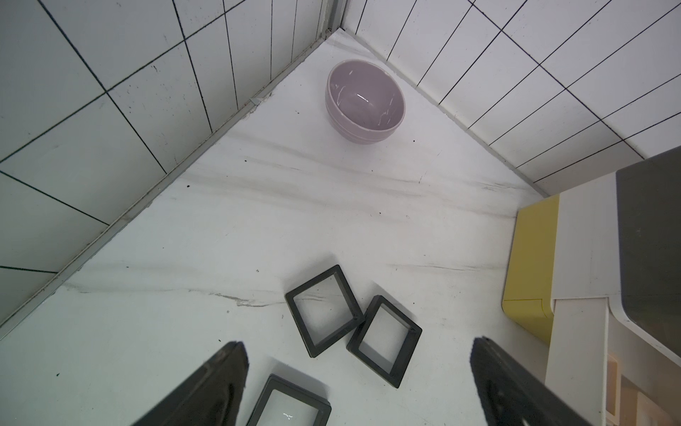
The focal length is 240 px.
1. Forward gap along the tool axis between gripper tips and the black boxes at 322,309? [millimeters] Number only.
141
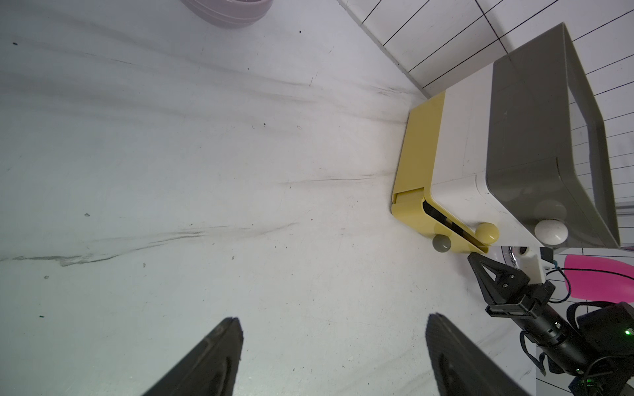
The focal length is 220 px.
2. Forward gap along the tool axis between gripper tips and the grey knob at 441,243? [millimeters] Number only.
248
